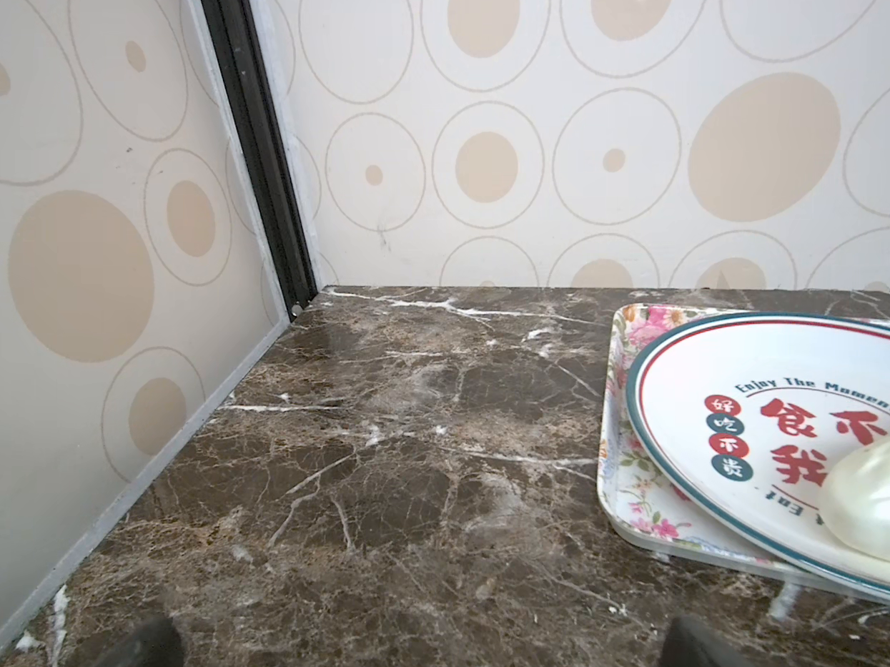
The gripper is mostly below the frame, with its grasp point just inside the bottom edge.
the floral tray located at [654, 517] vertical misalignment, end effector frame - down 7.1 centimetres
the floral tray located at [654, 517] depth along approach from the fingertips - 11.1 centimetres
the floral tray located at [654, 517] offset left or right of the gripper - right 11.4 centimetres
